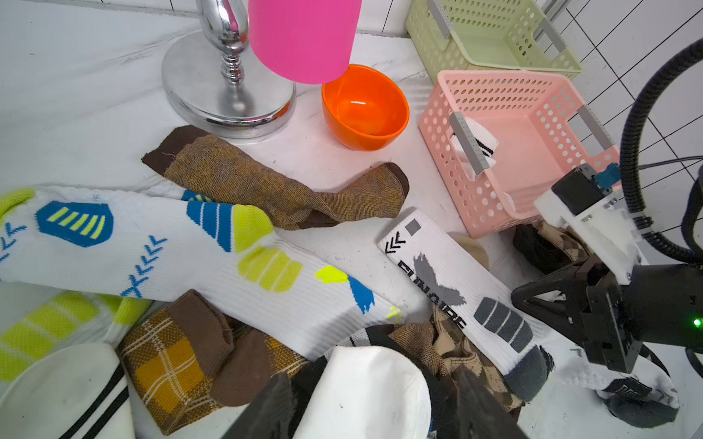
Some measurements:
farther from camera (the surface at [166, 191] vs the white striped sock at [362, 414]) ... the surface at [166, 191]
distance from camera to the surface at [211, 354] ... 20.4 cm
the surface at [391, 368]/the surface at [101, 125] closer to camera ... the surface at [391, 368]
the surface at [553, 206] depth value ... 23.0 cm
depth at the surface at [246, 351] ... 21.1 cm
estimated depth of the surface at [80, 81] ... 30.5 cm
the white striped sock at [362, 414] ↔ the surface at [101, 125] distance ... 35.4 cm
